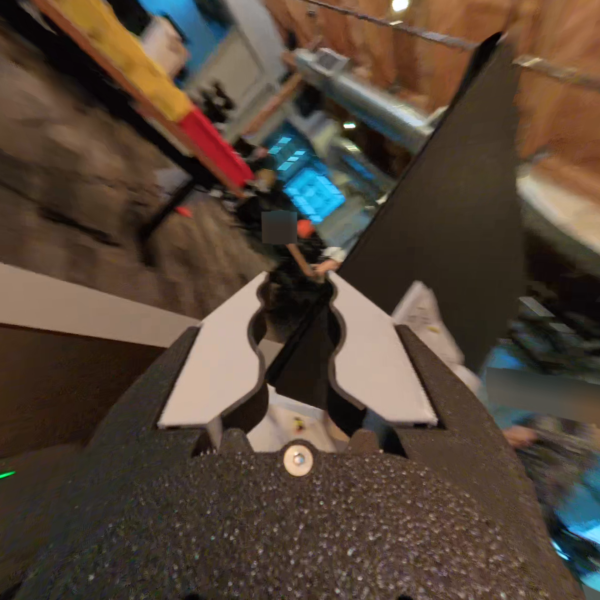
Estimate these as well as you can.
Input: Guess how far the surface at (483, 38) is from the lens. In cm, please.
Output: 256 centimeters
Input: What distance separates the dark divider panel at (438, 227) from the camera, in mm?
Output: 201 millimeters
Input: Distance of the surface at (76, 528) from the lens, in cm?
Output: 5 centimeters
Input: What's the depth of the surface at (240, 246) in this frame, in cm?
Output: 372 centimeters
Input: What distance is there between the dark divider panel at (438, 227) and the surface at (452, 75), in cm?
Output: 420 centimeters
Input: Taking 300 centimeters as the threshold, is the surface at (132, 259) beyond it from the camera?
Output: nope
